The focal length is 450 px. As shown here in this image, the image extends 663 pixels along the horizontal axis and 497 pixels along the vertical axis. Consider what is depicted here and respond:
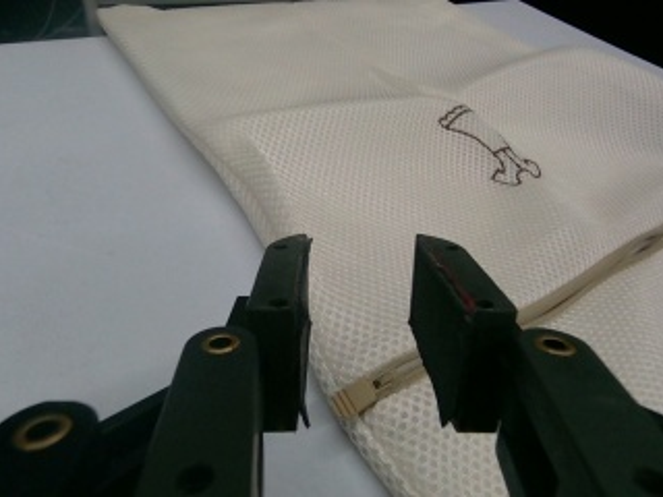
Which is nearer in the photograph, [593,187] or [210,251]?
[210,251]

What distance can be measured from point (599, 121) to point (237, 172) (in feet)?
1.003

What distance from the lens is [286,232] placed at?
0.219m

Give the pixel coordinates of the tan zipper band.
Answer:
(378, 390)

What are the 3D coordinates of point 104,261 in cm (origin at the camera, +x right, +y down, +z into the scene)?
(-10.4, 0.6, 20.2)

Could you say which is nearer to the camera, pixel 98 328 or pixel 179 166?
pixel 98 328

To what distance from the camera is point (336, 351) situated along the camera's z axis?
0.602 ft

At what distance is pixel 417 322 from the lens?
10.3cm

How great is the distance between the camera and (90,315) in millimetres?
183

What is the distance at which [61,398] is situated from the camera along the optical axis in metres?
0.159

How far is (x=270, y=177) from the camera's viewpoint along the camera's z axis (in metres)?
0.230

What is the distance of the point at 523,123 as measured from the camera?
1.161 ft

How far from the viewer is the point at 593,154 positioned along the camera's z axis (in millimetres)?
349

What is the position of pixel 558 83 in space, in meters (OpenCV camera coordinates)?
(0.189, -0.137, 0.377)

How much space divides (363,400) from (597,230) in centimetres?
19.4

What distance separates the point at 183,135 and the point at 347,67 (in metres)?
0.165

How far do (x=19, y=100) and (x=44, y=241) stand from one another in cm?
12.8

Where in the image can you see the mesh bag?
(502, 133)

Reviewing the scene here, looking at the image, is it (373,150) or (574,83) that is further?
(574,83)
